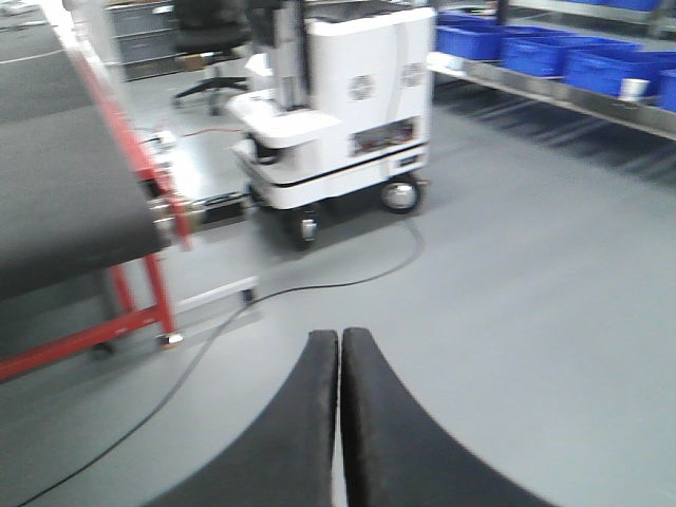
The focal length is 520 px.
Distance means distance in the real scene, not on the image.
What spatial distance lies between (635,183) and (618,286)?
2.921ft

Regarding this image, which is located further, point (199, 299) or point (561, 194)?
point (561, 194)

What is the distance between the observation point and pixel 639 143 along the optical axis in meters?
2.865

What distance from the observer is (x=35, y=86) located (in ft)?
4.458

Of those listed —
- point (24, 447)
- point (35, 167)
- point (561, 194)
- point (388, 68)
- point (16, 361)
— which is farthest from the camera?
point (561, 194)

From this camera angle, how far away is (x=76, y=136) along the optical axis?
1048 mm

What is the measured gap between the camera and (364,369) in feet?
0.314

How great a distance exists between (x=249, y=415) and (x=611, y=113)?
2.092 metres

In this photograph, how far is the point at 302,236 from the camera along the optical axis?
6.799ft

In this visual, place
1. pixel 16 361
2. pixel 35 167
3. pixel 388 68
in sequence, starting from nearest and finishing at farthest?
pixel 35 167
pixel 16 361
pixel 388 68

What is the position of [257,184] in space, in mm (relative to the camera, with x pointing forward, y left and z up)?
(2133, 327, 217)

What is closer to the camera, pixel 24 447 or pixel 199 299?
pixel 24 447

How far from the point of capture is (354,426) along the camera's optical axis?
8.7 cm

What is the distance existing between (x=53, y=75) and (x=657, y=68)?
7.923 feet

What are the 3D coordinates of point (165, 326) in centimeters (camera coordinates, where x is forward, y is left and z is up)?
(164.9, 54.0, -28.2)

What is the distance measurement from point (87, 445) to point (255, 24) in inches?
53.75

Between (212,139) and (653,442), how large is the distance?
2.779 metres

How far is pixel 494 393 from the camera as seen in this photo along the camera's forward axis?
144.4 cm

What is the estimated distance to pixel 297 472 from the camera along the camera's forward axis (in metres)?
0.065

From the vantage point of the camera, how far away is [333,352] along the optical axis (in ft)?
0.337

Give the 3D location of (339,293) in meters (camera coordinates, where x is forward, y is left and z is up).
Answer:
(1.866, -0.008, -0.200)

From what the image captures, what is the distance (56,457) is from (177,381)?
0.345 m

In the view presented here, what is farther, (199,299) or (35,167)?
(199,299)
